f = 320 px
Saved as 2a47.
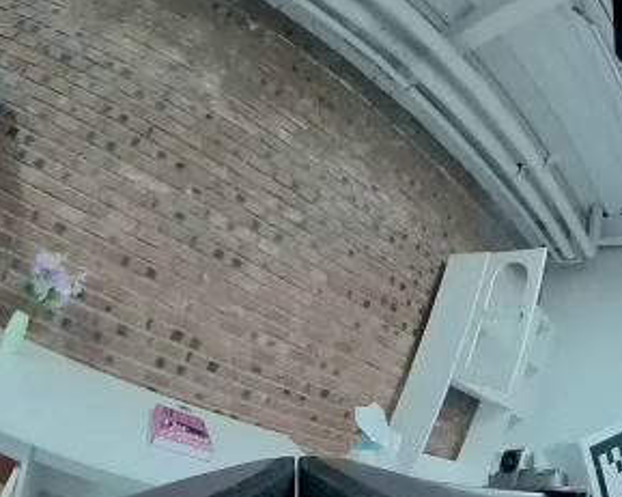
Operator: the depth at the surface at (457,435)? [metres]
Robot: 1.91 m
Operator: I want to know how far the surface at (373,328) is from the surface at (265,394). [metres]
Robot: 0.67 m
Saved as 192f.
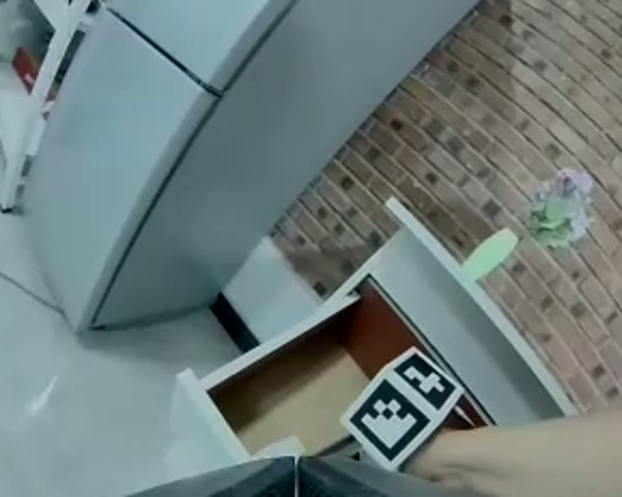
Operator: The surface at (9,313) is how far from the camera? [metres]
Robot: 0.67 m
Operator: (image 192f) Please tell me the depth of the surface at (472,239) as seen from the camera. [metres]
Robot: 0.92 m
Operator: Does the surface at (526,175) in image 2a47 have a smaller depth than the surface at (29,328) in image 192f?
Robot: no
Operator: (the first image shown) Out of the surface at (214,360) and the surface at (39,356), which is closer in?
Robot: the surface at (39,356)
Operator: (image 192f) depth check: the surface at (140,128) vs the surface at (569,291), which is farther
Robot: the surface at (569,291)
